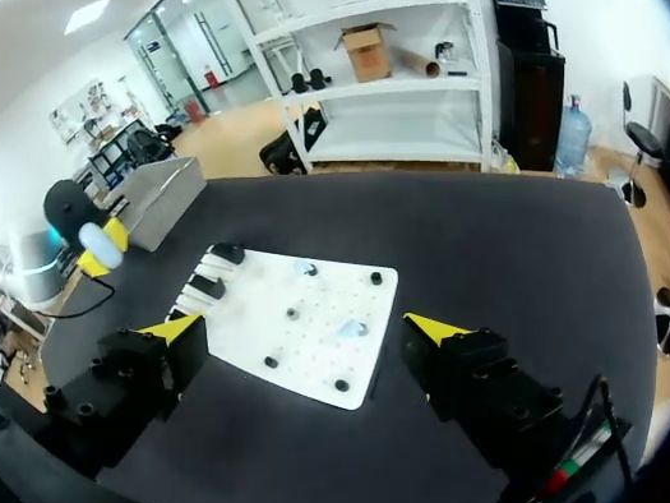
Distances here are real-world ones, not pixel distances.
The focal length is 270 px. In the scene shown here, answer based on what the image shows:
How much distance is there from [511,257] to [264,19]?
6.980 feet

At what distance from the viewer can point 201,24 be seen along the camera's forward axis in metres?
2.397

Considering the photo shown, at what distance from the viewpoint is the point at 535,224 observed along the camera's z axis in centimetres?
28.0

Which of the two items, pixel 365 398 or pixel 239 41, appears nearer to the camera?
pixel 365 398

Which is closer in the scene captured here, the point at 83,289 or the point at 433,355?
the point at 433,355

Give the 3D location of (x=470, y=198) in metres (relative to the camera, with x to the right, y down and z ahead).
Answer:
(0.189, -0.069, 0.337)

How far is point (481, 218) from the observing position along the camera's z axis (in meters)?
0.312

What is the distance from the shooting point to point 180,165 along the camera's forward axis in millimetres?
566

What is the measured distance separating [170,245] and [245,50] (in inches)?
146.26

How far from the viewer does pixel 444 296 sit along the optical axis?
0.269 meters

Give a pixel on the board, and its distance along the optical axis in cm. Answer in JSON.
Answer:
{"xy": [301, 336], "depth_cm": 28.1}

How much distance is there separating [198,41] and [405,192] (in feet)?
13.946

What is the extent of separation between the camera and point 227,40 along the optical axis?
2.641 meters

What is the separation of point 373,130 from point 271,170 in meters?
0.771

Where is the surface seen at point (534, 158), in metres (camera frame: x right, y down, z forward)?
(1.160, -0.486, 1.170)

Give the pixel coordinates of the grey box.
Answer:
(156, 192)

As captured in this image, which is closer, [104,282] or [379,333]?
[379,333]

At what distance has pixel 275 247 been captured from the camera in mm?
381

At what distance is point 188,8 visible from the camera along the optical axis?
7.151 ft
